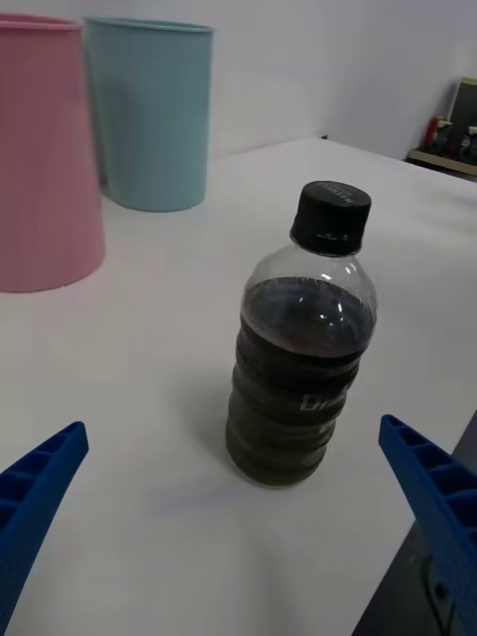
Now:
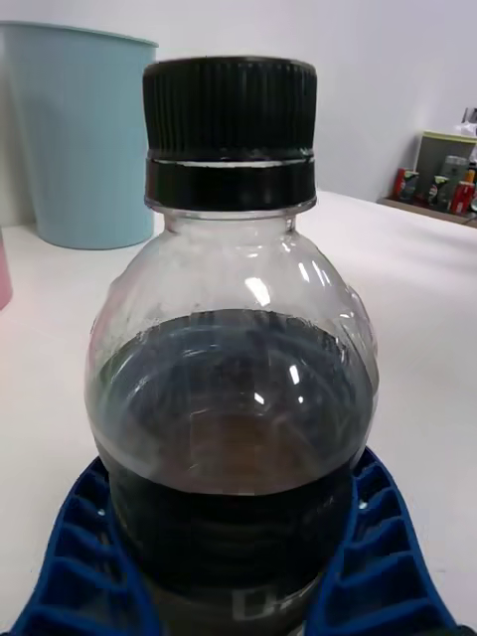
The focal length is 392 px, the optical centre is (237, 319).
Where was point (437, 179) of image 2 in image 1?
[471, 130]
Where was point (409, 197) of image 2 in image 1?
[440, 148]
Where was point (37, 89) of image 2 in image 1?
[116, 77]
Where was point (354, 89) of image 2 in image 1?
[390, 40]
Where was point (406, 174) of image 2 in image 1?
[440, 124]
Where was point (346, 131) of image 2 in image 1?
[379, 84]
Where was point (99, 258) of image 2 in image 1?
[163, 219]
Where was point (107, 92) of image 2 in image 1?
[173, 78]
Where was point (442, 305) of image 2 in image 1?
[447, 263]
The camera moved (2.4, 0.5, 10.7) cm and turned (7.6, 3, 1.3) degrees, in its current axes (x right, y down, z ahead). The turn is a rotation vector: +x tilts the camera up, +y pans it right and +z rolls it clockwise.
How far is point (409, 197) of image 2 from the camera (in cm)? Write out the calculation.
Match in image 1: (440, 148)
Lens distortion: small
With the camera's turn undone = (440, 148) rotated by (-7.6, -3, -1.3) degrees = (403, 206)
Shift in y = 206 − 197 = 9 px, too small to triangulate
Depth by eye ≈ 157.4 cm
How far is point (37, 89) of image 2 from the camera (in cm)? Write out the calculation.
Match in image 1: (116, 77)
Lens distortion: small
With the camera's turn undone = (116, 77) rotated by (-7.6, -3, -1.3) degrees = (98, 143)
Shift in x = 98 − 37 = 61 px
Pixels from centre = 98 − 237 = -139 px
Depth = (focal length × move right − pixels from centre × move ahead) ÷ shift = (392 × 2.4 − (-139) × 10.7) ÷ 61 = (940.8 − (-1487.3)) ÷ 61 = 2428.1 ÷ 61 = 39.8 cm
